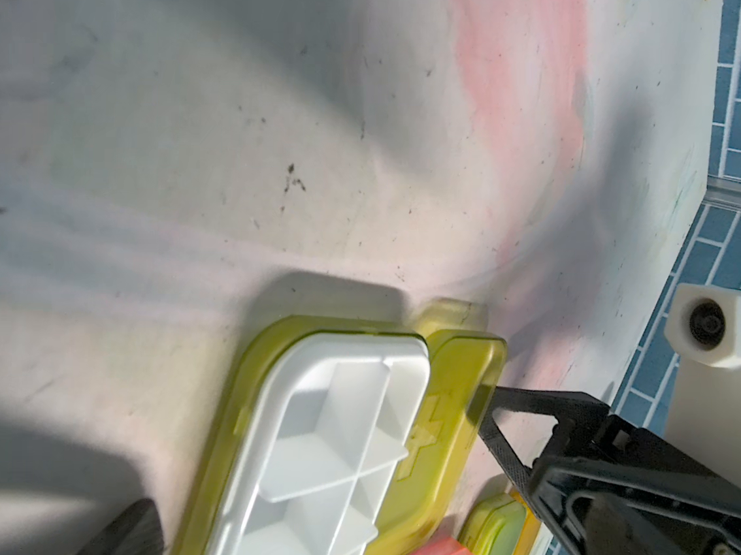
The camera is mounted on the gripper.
The axial distance from the jaws to the yellow-green lid @ column 468, row 354 is 8.1 cm.
Relative to my fingers, the yellow-green lid @ column 468, row 354 is on my right.
